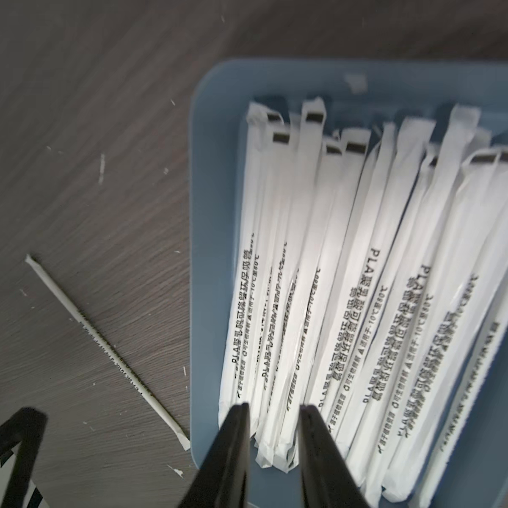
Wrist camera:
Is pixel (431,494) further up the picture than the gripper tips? No.
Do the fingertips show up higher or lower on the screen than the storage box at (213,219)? Lower.
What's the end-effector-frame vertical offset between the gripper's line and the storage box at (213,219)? Up 1.2 inches.
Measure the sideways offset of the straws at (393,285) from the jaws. Right 2.5 inches.
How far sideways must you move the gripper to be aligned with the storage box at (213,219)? Left 1.7 inches.
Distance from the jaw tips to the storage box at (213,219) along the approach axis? 3.8 inches.
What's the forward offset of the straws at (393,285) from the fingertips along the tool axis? 3.1 inches.
